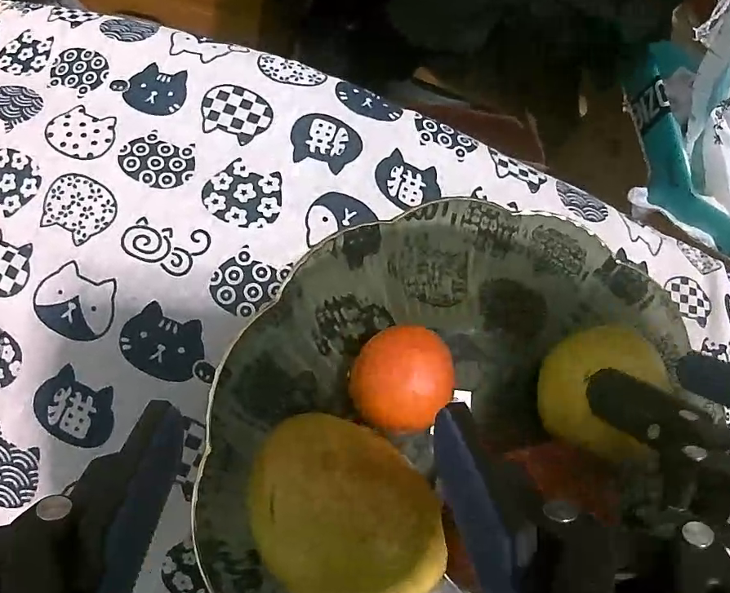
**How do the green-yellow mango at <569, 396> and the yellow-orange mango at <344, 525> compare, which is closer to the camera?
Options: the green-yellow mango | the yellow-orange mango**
the yellow-orange mango

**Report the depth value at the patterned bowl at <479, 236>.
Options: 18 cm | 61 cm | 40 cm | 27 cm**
27 cm

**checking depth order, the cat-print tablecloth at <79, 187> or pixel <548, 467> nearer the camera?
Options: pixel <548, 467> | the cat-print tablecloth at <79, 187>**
pixel <548, 467>

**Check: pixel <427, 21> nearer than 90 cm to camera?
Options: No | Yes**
Yes

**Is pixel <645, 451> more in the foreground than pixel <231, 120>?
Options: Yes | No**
Yes

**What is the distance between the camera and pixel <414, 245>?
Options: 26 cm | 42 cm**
26 cm

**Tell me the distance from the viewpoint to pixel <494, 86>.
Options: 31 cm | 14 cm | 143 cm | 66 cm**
66 cm

